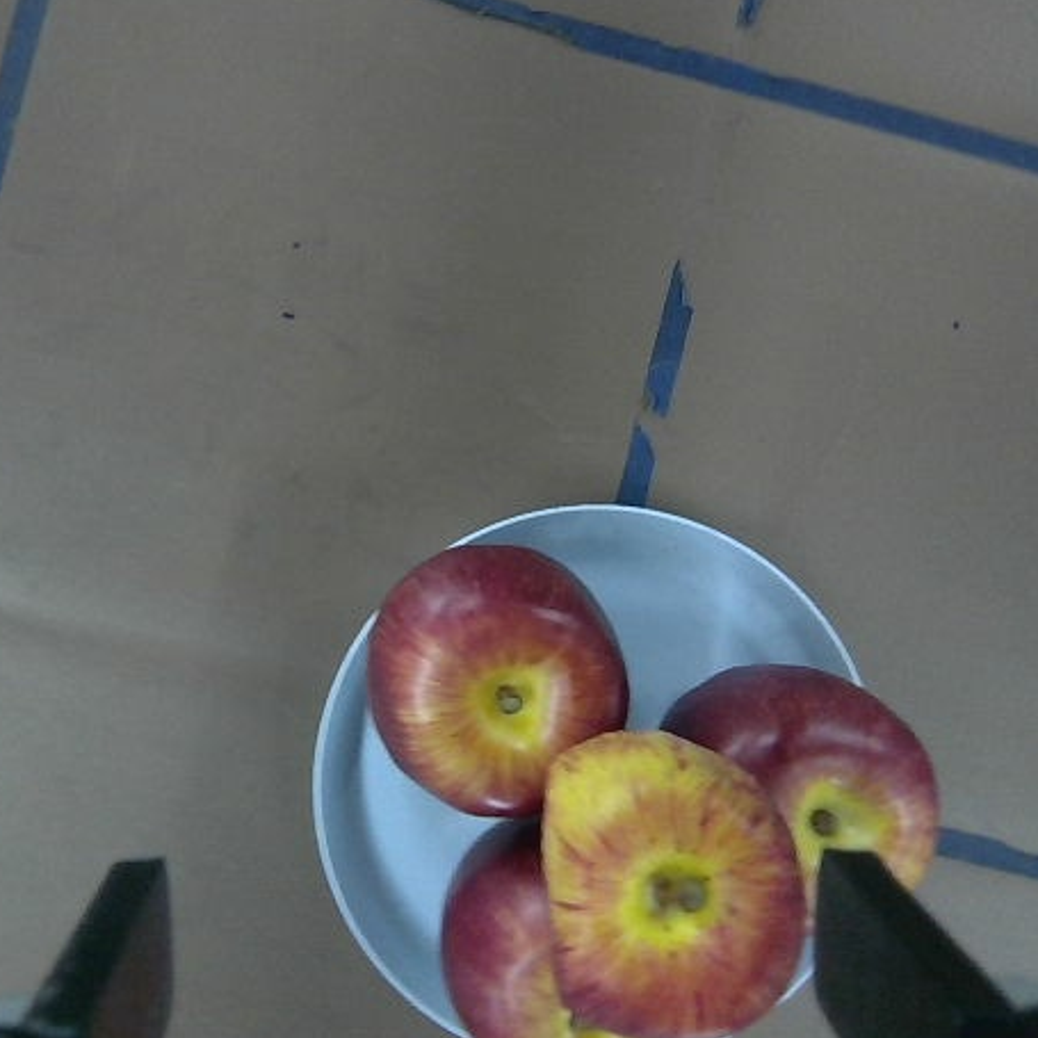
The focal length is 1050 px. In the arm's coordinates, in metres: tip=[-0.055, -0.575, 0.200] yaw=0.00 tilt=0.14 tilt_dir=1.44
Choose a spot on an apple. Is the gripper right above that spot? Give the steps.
Apple: at (498, 667)
Spot straight below the gripper: (448, 737)
Error right in the picture: about 0.014 m
Error up in the picture: about 0.019 m
Picture right, in the arm's axes = (cos(yaw), sin(yaw)) = (cos(0.00), sin(0.00)) = (1.000, 0.000)
Picture up, in the arm's axes = (-sin(yaw), cos(yaw)) = (0.000, 1.000)
Move = error right * picture right + error up * picture up = 0.014 * (1.000, 0.000) + 0.019 * (0.000, 1.000) = (0.014, 0.019) m
New position = tip + move = (-0.055, -0.575) + (0.014, 0.019) = (-0.041, -0.556) m
Distance to move = sqrt(0.014^2 + 0.019^2) = 0.024 m
Lined up (within 0.02 m)? 0.024 >= 0.02, so no
